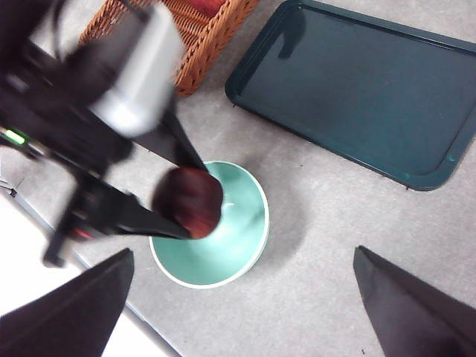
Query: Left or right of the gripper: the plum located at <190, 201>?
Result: Left
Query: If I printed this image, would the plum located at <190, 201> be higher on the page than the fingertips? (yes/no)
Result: Yes
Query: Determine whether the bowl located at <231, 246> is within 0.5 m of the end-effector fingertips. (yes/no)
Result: Yes
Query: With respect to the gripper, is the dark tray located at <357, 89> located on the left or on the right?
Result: Right
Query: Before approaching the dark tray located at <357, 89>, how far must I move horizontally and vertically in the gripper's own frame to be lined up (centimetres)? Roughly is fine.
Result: Right by 12 cm, up by 3 cm
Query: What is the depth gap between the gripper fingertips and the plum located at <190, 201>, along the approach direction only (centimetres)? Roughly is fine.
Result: 11 cm
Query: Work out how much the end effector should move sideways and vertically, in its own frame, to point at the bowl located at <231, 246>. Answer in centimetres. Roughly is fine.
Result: Left by 1 cm, down by 12 cm
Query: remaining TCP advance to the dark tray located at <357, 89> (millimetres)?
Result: 271 mm
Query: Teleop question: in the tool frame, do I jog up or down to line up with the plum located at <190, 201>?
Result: Down
